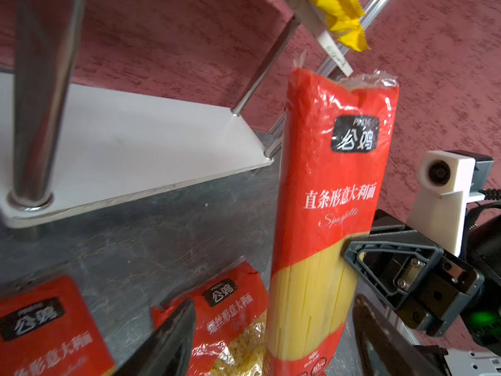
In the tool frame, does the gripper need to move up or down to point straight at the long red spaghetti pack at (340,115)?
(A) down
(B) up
(B)

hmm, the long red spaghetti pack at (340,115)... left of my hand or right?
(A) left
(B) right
(B)

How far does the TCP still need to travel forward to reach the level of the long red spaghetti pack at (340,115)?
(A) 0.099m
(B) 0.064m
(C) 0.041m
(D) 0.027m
(B)

